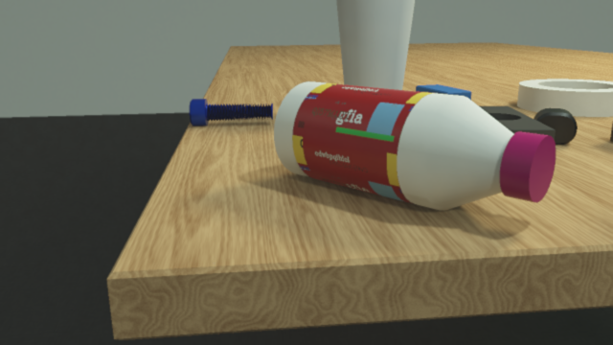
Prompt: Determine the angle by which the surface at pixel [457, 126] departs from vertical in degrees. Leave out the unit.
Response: 41

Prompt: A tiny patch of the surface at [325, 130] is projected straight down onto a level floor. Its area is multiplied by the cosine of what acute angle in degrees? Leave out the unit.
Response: 74

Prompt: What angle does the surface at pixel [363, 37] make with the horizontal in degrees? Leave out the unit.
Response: 84

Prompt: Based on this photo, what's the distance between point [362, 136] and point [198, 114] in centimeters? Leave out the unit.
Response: 24.6

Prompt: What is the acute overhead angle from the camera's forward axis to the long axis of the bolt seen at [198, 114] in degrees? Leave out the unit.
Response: 88

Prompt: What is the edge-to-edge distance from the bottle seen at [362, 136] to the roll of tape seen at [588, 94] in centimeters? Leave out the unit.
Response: 28.9

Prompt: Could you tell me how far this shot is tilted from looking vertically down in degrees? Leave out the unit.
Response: 74

